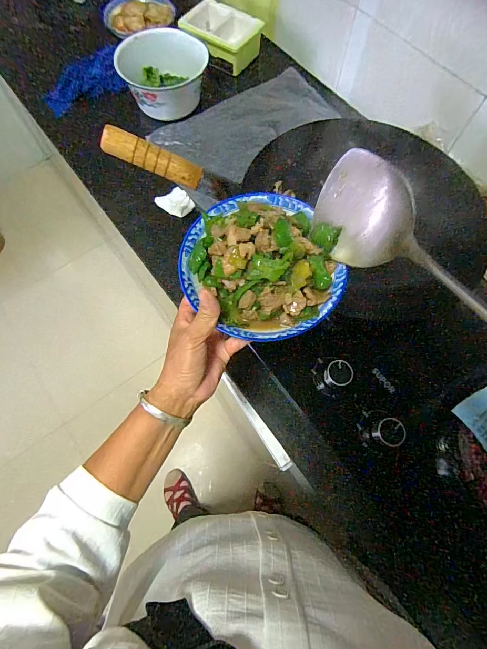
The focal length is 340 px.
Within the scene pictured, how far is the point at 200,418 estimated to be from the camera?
1228 millimetres

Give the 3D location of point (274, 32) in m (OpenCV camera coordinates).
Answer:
(0.074, -0.691, 0.807)

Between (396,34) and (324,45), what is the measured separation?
6.80 inches

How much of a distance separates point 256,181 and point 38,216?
1.689 metres

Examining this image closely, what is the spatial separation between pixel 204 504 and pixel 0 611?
3.193 feet

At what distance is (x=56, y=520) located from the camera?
0.285 m

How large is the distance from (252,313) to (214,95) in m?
0.655

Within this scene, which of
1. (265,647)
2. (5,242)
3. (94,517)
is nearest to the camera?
(265,647)

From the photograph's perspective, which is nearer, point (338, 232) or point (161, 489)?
point (338, 232)

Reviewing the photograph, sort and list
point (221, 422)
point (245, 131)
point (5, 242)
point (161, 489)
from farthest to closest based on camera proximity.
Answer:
point (5, 242)
point (221, 422)
point (161, 489)
point (245, 131)

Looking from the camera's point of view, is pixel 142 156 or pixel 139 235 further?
pixel 139 235

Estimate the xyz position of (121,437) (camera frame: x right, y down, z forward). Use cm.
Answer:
(-11.3, 10.5, 31.7)

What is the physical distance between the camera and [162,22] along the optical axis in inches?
32.97

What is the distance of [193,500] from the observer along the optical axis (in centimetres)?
112.4

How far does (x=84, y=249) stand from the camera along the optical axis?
1985 millimetres

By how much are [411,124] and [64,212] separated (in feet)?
5.980

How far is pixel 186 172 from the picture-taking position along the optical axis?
0.441 meters

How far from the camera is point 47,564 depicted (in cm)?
27.2

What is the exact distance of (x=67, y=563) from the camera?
0.279 meters

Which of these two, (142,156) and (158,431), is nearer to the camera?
(158,431)

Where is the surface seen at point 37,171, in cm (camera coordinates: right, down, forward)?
(-105.8, -78.5, 175.0)

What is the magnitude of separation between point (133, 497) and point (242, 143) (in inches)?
27.21

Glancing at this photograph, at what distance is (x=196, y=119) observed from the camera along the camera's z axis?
2.434 feet
